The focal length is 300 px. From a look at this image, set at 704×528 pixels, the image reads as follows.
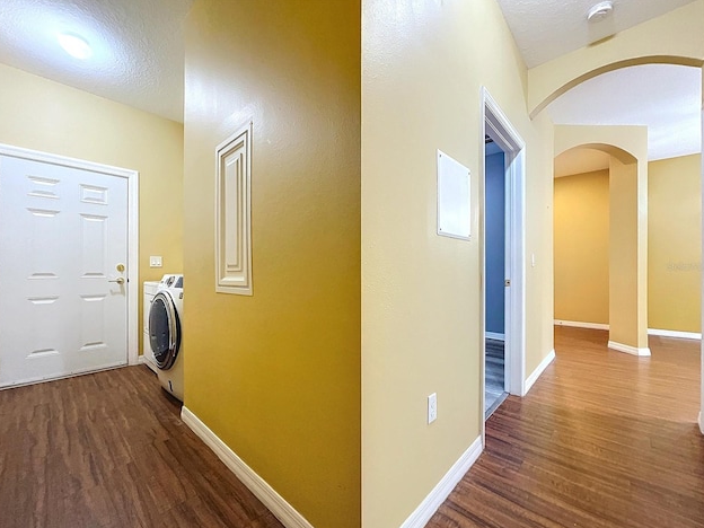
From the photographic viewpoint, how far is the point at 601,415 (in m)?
1.99

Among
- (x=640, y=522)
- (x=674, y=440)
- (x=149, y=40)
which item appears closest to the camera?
(x=640, y=522)

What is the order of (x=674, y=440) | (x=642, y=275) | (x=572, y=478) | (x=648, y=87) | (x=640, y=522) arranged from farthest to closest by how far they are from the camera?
(x=642, y=275) → (x=648, y=87) → (x=674, y=440) → (x=572, y=478) → (x=640, y=522)

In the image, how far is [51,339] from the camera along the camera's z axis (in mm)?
2539

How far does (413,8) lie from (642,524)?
216cm

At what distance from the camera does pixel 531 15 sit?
1.88 m

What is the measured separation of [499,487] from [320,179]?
154 centimetres

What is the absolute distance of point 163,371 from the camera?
2.28 meters

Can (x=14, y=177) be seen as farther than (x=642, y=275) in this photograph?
No

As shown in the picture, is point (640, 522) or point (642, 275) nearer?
point (640, 522)

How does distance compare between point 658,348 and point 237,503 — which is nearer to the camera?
point 237,503

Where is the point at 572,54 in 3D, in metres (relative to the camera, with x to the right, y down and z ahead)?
(1.59, -1.51, 2.18)

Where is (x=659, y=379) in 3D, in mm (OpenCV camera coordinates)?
(2692, 1016, 2624)

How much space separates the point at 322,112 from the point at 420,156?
1.33 feet

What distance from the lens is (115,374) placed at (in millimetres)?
2719

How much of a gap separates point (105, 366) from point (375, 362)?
124 inches

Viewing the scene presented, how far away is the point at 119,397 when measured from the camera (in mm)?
2225

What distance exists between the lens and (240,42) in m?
1.44

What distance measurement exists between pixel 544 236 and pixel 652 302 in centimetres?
326

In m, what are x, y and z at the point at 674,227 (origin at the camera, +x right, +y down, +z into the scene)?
(4.67, -0.53, 4.36)

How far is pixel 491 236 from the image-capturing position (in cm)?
422

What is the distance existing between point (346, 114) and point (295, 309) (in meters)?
0.69

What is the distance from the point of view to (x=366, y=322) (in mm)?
894
